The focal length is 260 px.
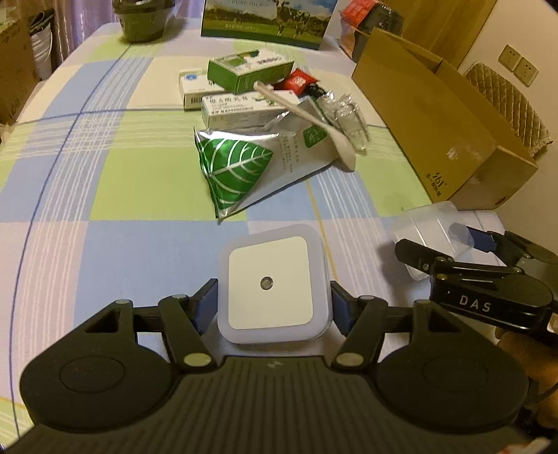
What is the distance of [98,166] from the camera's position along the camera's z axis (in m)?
0.225

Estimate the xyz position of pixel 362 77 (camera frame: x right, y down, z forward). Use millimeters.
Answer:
(171, -282, 431)

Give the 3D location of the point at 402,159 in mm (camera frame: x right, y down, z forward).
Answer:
(193, -96, 352)

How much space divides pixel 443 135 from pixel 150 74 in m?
0.436

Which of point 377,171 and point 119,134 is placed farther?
point 377,171

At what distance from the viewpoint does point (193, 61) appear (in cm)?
37.2

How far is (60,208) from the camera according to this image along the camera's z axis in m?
0.189

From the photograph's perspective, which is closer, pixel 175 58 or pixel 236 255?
pixel 236 255

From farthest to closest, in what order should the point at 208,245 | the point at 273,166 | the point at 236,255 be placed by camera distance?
the point at 273,166 → the point at 208,245 → the point at 236,255

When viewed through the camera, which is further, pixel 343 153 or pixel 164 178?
pixel 343 153

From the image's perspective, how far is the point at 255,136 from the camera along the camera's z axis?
0.228 metres

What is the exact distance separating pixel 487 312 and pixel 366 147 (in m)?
0.280

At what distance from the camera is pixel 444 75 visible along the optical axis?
43.0cm

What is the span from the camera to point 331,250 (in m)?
0.236

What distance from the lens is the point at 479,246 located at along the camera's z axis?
20.0cm

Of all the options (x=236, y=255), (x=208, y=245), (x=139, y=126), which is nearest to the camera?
(x=236, y=255)

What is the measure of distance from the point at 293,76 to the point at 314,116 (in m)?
0.113

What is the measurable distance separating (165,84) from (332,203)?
29.2 cm

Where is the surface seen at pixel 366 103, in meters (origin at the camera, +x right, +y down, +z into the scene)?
(0.168, -0.218, 0.420)

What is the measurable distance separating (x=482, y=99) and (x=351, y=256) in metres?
0.454

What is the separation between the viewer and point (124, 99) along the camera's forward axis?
288 mm

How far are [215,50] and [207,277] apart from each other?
43.2 centimetres

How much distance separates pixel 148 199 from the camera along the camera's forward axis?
0.220 metres
